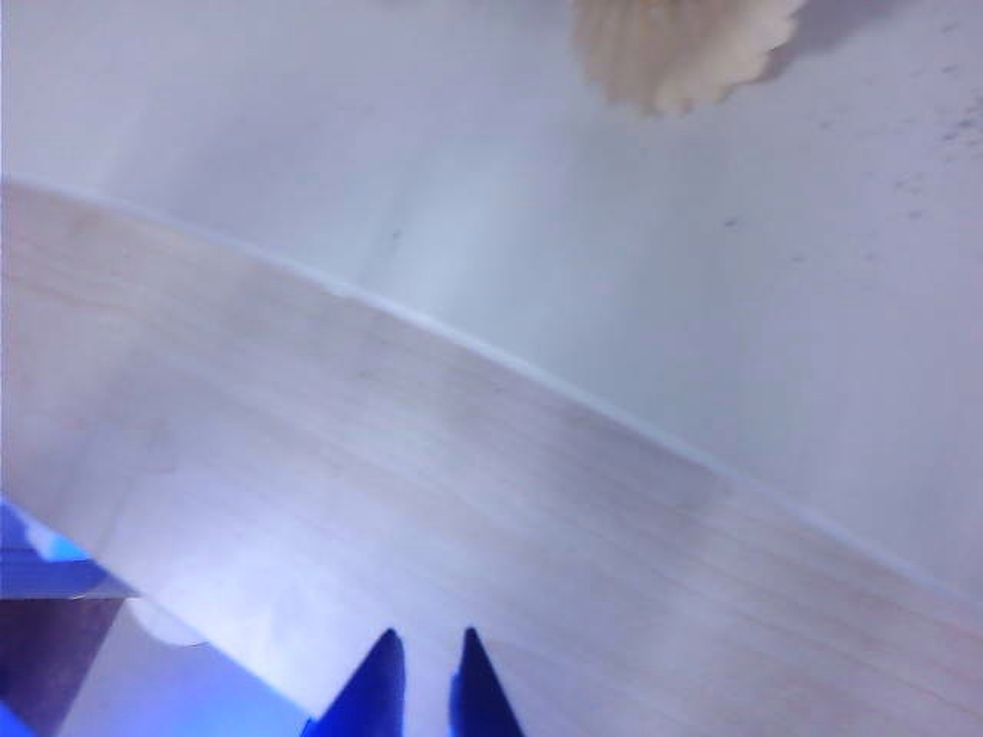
- TCP delta to the feather skirt at (684, 52): right by 62mm, up by 51mm, forward by 175mm
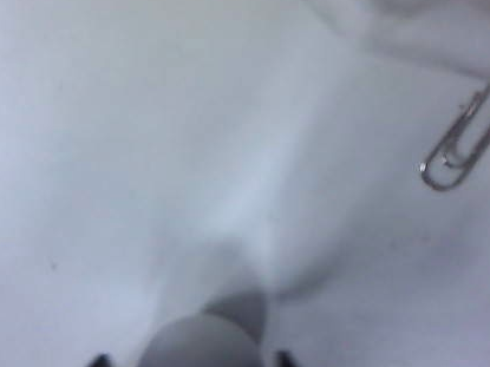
- TCP delta to the paper clip at (470, 142): right by 53mm, up by 27mm, forward by 32mm
